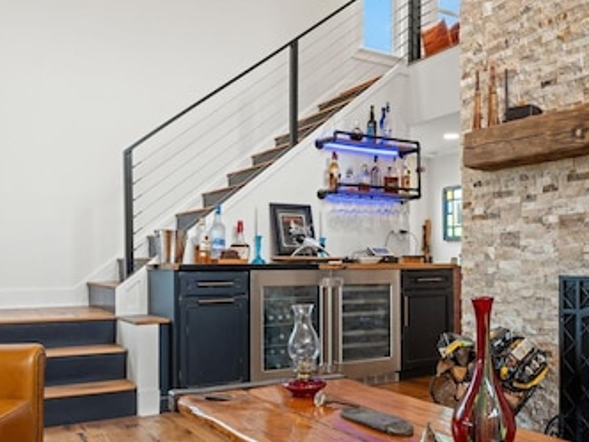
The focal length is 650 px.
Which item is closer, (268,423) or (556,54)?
(268,423)

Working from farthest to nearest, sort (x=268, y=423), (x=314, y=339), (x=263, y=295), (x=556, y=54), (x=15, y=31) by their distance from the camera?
(x=15, y=31)
(x=263, y=295)
(x=556, y=54)
(x=314, y=339)
(x=268, y=423)

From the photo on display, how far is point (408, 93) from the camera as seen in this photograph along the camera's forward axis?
6173 mm

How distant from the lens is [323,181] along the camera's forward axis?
5.67 meters

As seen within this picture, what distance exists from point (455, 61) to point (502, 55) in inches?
78.8

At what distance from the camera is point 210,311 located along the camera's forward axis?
14.9ft

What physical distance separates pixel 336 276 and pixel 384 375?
96 centimetres

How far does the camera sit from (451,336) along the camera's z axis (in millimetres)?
3719

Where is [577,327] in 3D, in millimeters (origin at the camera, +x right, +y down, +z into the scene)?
(1396, 522, 3013)

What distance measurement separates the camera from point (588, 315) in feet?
9.70

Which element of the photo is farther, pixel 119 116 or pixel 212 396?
pixel 119 116

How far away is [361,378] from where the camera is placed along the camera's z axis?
5122 mm

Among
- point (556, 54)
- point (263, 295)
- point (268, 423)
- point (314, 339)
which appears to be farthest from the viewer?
point (263, 295)

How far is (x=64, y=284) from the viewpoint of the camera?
19.0ft

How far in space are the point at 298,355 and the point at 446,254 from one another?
4.68 m

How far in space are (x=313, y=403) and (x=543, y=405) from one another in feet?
5.22

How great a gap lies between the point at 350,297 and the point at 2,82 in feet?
10.7

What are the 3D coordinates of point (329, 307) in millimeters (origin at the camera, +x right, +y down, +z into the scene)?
(268, 663, 4916)

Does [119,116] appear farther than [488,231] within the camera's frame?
Yes

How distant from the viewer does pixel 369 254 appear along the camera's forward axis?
5.61m

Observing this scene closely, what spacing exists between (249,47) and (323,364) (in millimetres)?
3431

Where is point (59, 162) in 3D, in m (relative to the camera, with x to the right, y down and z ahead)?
(-1.90, -0.46, 5.84)

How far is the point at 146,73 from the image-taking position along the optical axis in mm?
6260
